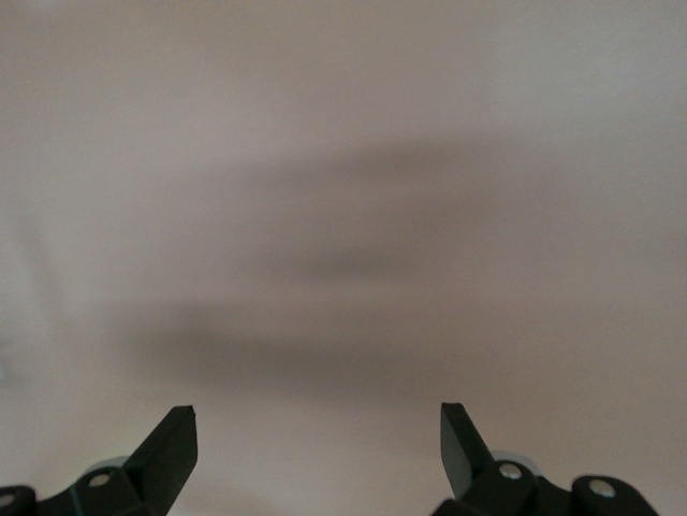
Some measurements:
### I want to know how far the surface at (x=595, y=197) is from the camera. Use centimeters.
~35.0 centimeters

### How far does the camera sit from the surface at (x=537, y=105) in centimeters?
~34.4 centimeters

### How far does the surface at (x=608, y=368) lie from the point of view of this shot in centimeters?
~38.9 centimeters

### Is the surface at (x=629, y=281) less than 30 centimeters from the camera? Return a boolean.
False

